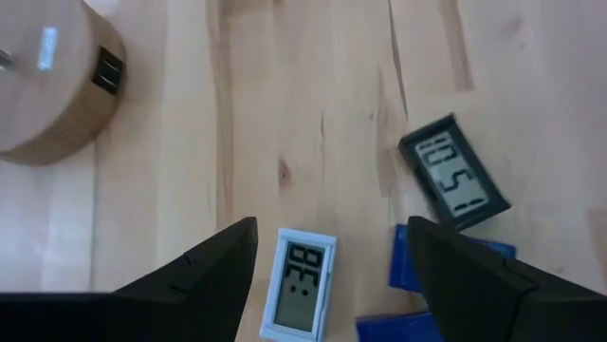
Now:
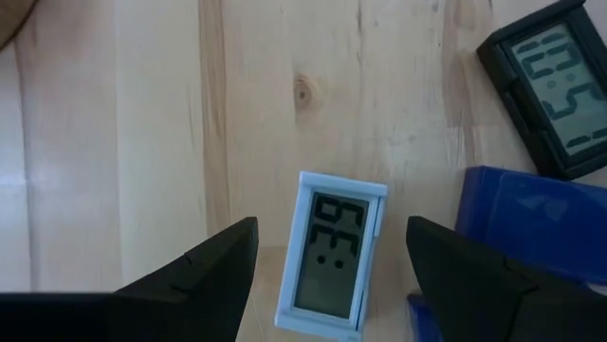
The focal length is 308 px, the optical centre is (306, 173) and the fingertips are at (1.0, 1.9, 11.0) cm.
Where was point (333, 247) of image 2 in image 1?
[301, 280]
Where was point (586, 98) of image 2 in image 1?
[464, 178]
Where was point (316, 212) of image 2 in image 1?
[290, 255]
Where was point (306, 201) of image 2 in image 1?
[283, 248]
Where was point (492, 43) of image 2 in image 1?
[404, 143]
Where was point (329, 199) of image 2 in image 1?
[298, 246]
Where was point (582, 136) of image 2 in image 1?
[463, 203]
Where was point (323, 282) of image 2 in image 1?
[294, 305]
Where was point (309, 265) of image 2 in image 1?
[285, 293]
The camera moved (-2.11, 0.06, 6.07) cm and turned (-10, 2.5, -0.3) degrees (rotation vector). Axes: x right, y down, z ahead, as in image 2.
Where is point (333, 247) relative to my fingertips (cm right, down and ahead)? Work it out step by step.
In image 1: (301, 280)
Lens distortion: small
Without the rotation = (301, 280) rotated by (10, -2.5, 0.3) degrees = (288, 223)
Shift in x = 288 - 333 = -45 px
Pixels from centre = 288 - 306 = -18 px
Depth = (focal length * move right - pixels from centre * move ahead) / shift = (308 * (-2.11) - (-18) * 6.07) / (-45) = (-649.88 - (-109.26)) / (-45) = -540.62 / (-45) = 12.0 cm
Right of the camera = (x - centre x) * depth / focal length = (333 - 306) * 12.0 / 308 = 1.1 cm
Down from the camera = (y - centre y) * depth / focal length = (247 - 173) * 12.0 / 308 = 2.9 cm
Offset = (right, down, depth) - fingertips = (1.1, 2.9, 12.0) - (1.0, 1.9, 11.0) = (0.1, 1.0, 1.0) cm
If I closed now, would that point be between the fingertips? maybe
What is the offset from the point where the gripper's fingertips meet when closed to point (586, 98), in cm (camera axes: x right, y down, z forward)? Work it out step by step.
In image 1: (464, 178)
Lens distortion: small
Without the rotation = (464, 178) rotated by (10, -2.5, 0.3) degrees = (449, 125)
Shift in x = 449 - 586 = -137 px
Pixels from centre = 449 - 306 = 143 px
Depth = (focal length * move right - pixels from centre * move ahead) / shift = (308 * (-2.11) - 143 * 6.07) / (-137) = (-649.88 - 868.01) / (-137) = -1517.89 / (-137) = 11.1 cm
Right of the camera = (x - centre x) * depth / focal length = (586 - 306) * 11.1 / 308 = 10.1 cm
Down from the camera = (y - centre y) * depth / focal length = (98 - 173) * 11.1 / 308 = -2.7 cm
Offset = (right, down, depth) - fingertips = (10.1, -2.7, 11.1) - (1.0, 1.9, 11.0) = (9.1, -4.6, 0.1) cm
If I closed now, would that point be between the fingertips? no
